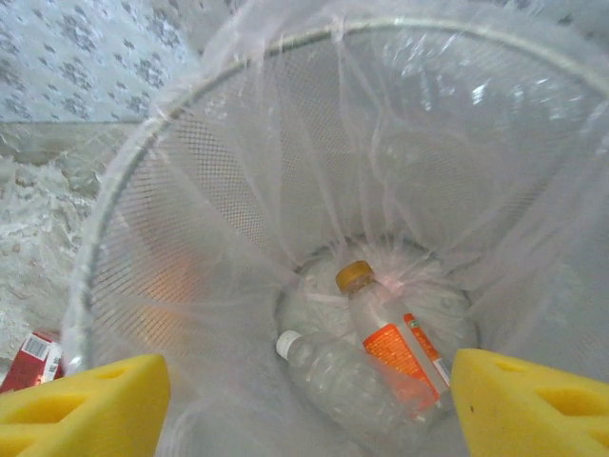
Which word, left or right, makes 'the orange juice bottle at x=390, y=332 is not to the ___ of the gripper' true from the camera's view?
left
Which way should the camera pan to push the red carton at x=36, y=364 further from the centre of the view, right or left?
right
